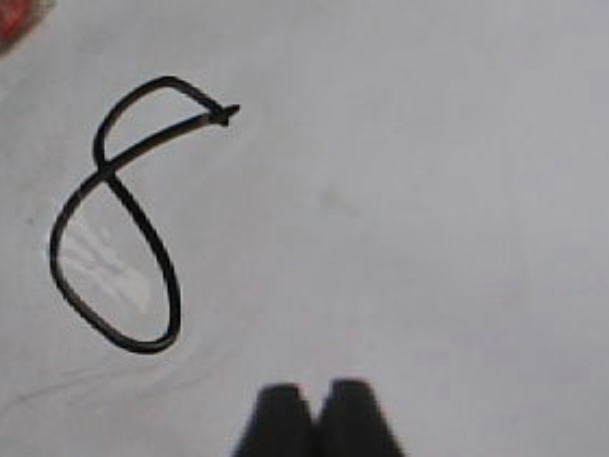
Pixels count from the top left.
[request] What's the camera's distance to the surface at (490, 397)? Round it. Answer in a sentence.
[reply] I'd estimate 11 inches.
[request] How much deeper does the surface at (166, 129) sit in the image than the surface at (564, 349)? Round it. Answer in a sentence.
[reply] I'd say 2 inches.
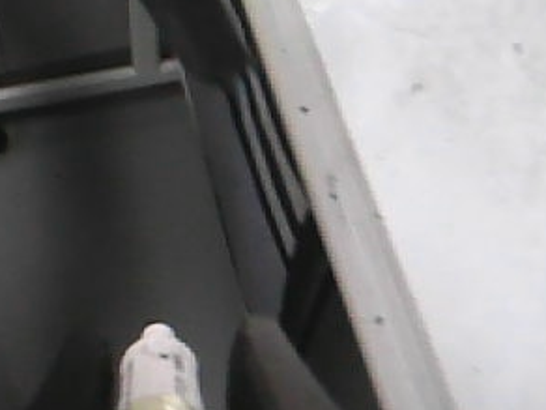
[request] What's the camera's distance to the surface at (148, 264)? Round it. Answer in a sentence.
[reply] I'd estimate 46 inches.
